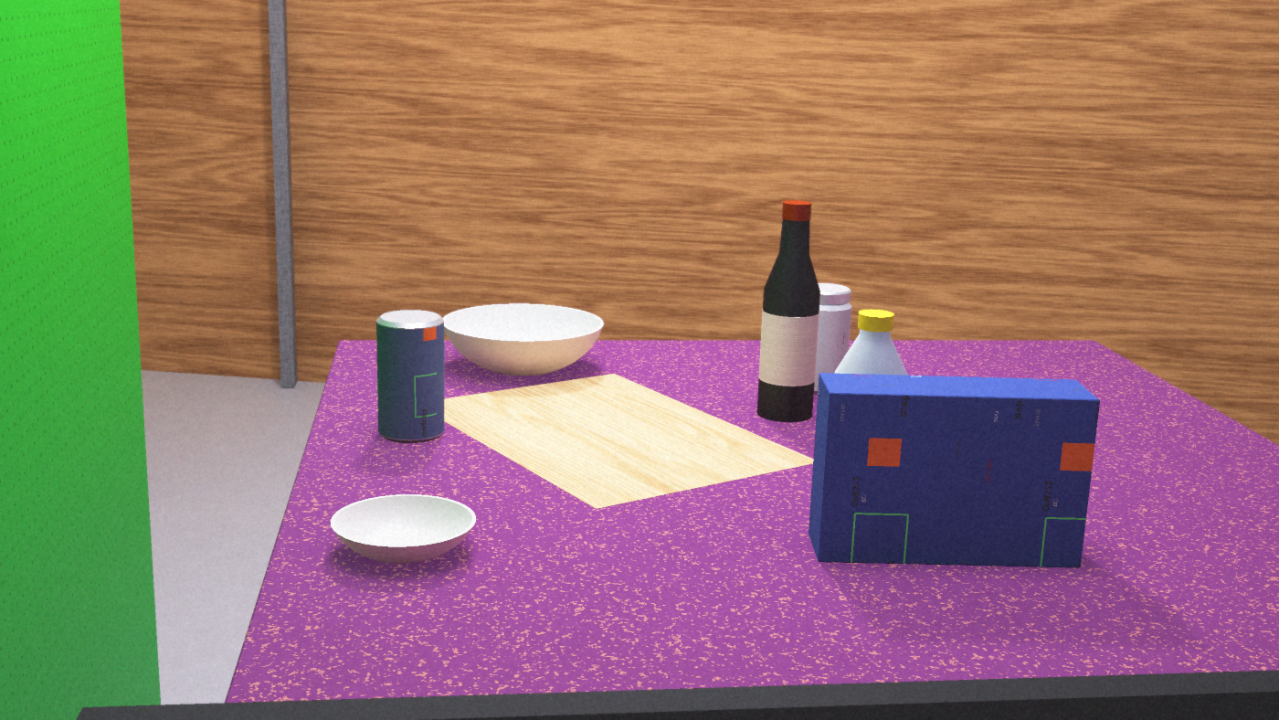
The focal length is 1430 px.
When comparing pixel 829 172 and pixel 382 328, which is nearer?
pixel 382 328

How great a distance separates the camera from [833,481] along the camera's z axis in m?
1.14

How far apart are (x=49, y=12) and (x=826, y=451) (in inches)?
34.27

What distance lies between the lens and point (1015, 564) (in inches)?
45.65

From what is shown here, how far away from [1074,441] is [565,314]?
78.5 centimetres

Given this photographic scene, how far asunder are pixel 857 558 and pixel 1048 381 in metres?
0.21

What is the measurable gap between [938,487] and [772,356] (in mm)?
400

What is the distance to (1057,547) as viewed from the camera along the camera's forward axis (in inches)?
45.53

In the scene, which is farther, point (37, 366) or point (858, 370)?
point (37, 366)

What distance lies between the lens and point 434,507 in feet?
3.91

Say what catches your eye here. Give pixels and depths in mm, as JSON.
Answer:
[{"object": "box", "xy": [951, 470], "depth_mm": 1138}, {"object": "bottle", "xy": [789, 323], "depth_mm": 1498}]

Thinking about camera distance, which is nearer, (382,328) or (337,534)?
(337,534)

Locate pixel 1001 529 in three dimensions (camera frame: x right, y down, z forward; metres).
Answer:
(0.291, 0.136, 1.151)

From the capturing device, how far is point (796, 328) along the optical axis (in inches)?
59.04

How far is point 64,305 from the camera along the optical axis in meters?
1.44

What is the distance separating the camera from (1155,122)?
13.522ft

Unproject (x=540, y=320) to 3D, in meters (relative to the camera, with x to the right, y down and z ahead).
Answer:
(-0.123, -0.050, 1.783)

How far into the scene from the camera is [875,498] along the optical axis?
3.749 ft
